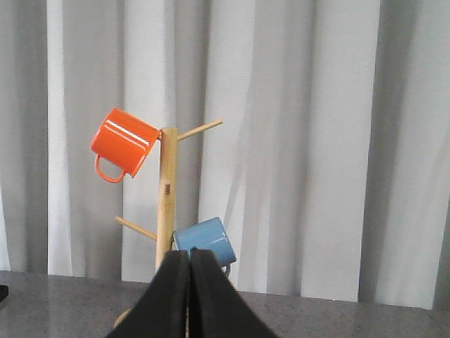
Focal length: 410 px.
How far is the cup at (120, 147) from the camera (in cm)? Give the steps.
Actual size ≈ 6.4 cm
Opposite edges: (96, 134), (142, 160)
Size in the image = √((142 − 96)² + (160 − 134)²) = 53 px
Depth = focal length × actual size ÷ size in the image = 410 × 6.4 ÷ 53 = 49.5 cm
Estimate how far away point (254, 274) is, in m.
0.72
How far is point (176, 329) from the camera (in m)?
0.07
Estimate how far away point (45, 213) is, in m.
0.76
